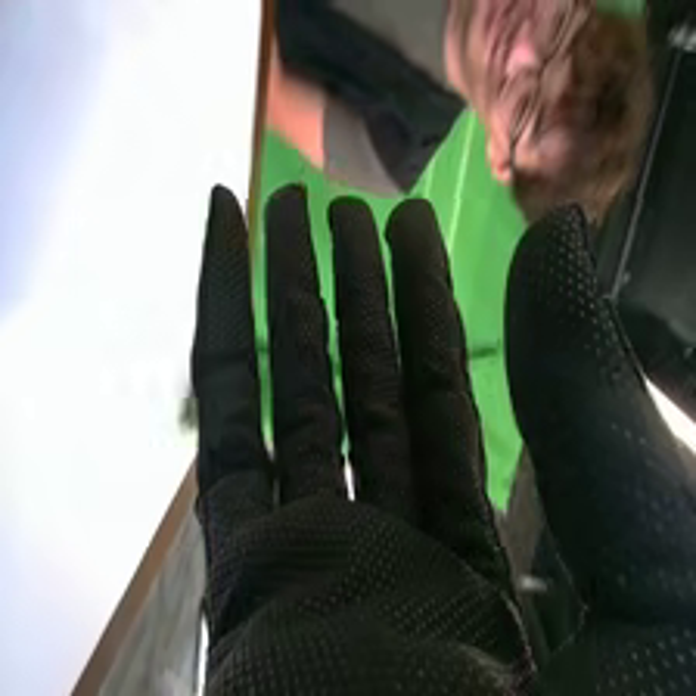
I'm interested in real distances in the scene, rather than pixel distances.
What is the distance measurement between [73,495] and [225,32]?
9.59 inches

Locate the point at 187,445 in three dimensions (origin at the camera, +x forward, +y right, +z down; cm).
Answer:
(35.8, -16.7, 5.8)

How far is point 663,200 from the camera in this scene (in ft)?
6.845

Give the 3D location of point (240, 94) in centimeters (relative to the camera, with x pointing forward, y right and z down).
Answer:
(37.1, -11.7, -15.0)

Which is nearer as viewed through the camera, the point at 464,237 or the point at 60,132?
the point at 60,132

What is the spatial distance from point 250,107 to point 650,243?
2626mm

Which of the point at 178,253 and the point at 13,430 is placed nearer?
the point at 13,430

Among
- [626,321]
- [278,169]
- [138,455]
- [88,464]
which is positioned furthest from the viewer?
[626,321]

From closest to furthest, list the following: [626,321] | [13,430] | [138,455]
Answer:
[13,430] → [138,455] → [626,321]

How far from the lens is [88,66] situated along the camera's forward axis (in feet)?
0.574

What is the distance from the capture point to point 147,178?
234 millimetres

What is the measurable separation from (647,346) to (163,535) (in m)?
2.672

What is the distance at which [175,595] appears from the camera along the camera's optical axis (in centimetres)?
225.3

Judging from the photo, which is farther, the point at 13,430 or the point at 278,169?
the point at 278,169

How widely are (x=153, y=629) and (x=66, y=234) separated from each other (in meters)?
2.252

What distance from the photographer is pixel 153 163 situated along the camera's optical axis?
239mm

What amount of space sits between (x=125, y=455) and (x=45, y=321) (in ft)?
0.321

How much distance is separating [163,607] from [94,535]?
2230 millimetres

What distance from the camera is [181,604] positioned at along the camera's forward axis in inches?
93.60

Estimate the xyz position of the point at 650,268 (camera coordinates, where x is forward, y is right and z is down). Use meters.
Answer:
(2.125, 1.831, -0.265)

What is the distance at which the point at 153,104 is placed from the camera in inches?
9.04

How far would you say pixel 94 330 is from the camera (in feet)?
0.673

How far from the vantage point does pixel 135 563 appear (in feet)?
0.936
